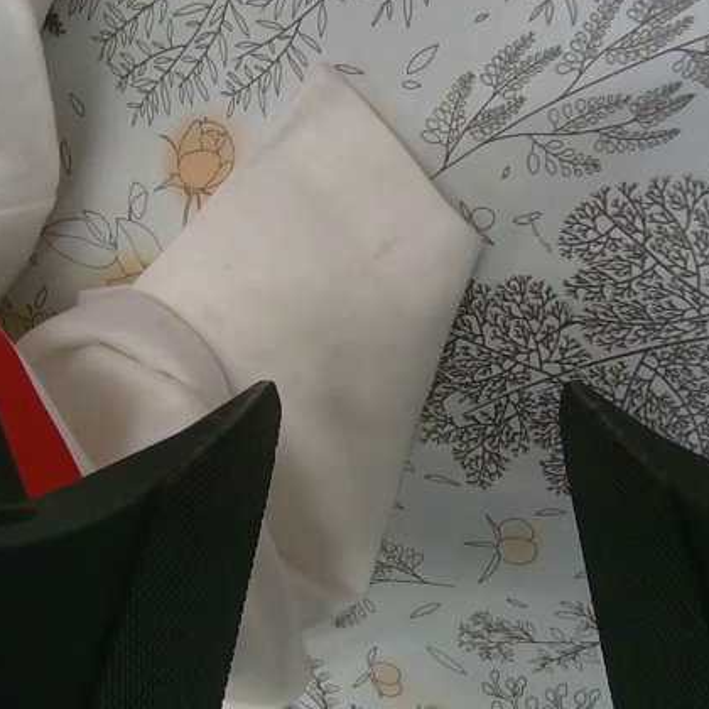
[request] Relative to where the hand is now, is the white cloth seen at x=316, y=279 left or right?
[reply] left
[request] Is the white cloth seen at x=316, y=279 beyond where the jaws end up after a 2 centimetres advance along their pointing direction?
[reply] yes
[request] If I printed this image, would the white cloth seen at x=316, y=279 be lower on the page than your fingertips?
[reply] no
